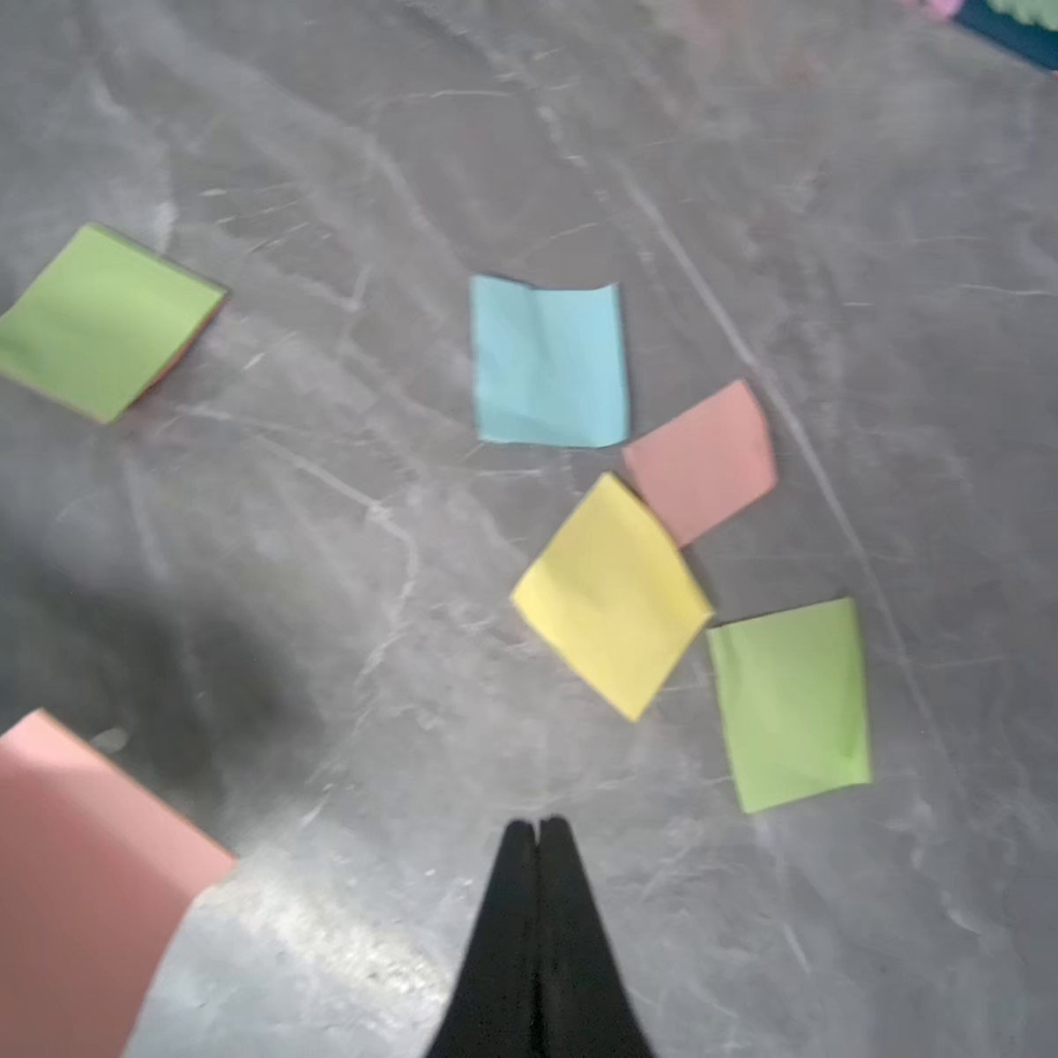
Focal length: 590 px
If the blue page at 543,336 tows the green page at 115,310 behind it, which way is the pair heading in the image, right or left?
Options: right | left
=> right
Which way would a fan aimed from the blue page at 543,336 at the green page at 115,310 push the air, right or left as seen by the camera?
Options: right | left
=> left
